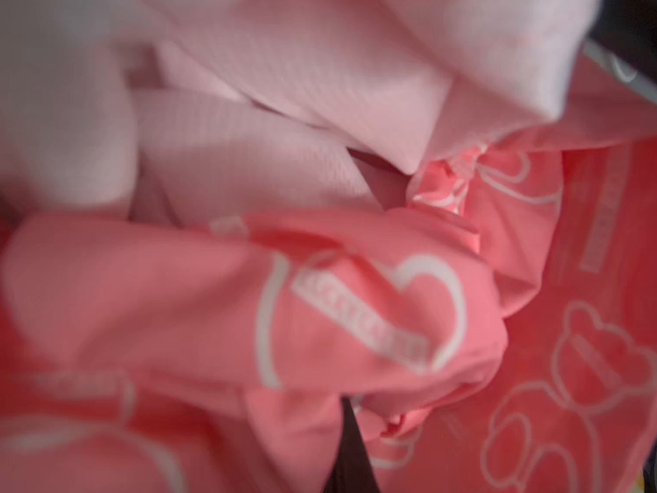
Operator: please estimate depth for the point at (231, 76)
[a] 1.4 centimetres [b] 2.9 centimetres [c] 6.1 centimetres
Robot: [c] 6.1 centimetres
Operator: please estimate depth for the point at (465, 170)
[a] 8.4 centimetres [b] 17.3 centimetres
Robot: [a] 8.4 centimetres
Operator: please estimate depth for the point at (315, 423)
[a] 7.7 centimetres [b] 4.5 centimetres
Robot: [a] 7.7 centimetres
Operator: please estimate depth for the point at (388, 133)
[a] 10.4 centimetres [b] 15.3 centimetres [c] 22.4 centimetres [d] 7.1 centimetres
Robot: [d] 7.1 centimetres
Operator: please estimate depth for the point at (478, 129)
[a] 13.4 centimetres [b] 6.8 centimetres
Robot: [b] 6.8 centimetres
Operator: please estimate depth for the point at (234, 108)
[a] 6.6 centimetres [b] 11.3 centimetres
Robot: [a] 6.6 centimetres
